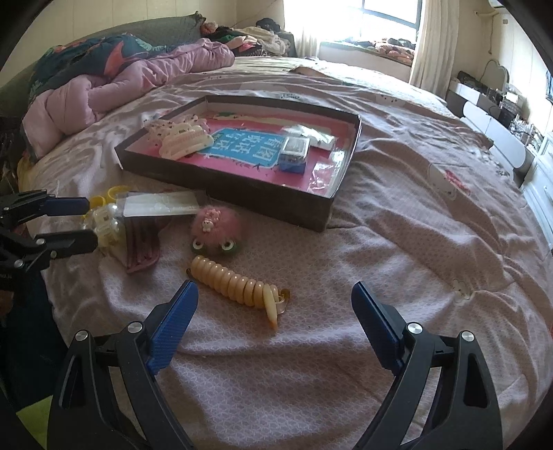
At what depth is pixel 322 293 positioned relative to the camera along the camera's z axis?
0.139 meters

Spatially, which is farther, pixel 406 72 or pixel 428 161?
pixel 406 72

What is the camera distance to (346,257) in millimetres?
157

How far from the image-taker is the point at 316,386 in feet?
0.314

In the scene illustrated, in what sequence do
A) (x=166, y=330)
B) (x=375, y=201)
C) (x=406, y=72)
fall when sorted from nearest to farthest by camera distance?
(x=166, y=330)
(x=375, y=201)
(x=406, y=72)

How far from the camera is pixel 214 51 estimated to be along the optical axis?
90.1 centimetres

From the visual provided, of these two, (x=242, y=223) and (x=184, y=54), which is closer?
(x=242, y=223)

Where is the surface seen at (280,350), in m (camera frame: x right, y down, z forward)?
(0.003, 0.070, 0.107)

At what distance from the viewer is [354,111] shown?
0.382 metres

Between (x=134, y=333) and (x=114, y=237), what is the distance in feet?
0.426

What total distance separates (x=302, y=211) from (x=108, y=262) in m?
0.176

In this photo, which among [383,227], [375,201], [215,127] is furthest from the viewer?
[215,127]

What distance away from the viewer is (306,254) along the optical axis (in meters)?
0.162

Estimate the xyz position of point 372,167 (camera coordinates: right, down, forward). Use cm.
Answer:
(12.6, -7.7, 24.5)

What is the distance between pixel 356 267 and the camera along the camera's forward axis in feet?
0.494

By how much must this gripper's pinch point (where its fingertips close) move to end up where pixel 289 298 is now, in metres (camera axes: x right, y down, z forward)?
(0.009, 0.011, 0.007)

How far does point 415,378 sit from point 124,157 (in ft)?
1.114

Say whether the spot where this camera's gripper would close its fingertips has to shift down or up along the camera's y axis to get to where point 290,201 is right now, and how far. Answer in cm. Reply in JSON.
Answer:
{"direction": "up", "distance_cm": 5.7}

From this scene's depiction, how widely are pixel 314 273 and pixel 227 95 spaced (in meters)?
0.370

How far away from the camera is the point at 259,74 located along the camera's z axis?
61.9 cm

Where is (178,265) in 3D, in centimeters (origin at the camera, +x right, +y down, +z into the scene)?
(-7.4, 3.0, 15.1)

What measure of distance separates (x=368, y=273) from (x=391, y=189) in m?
0.123

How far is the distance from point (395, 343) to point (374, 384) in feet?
0.208

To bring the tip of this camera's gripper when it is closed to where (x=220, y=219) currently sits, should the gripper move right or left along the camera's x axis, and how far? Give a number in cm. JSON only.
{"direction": "left", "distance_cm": 4.1}

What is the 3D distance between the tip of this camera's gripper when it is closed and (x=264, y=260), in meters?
0.033

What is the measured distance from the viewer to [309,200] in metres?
0.159

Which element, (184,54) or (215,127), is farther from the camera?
(184,54)
